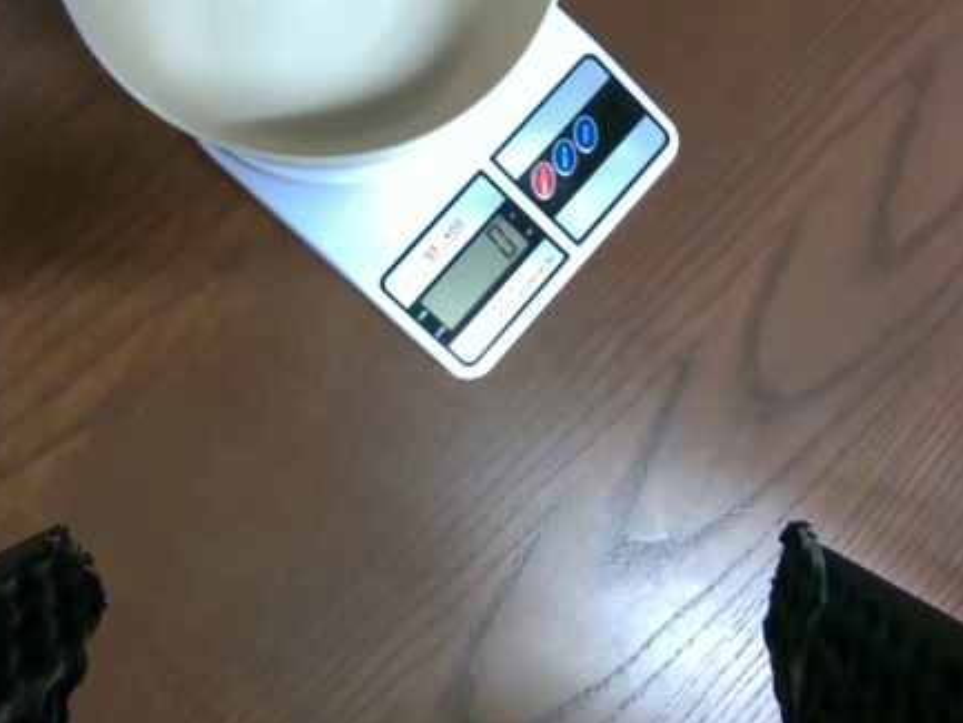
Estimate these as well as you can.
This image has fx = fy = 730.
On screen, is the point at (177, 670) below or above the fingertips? below
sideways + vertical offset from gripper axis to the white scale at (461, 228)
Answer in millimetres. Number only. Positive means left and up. [-11, -27]
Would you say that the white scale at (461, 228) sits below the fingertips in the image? no
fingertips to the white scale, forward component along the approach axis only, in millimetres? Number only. 229
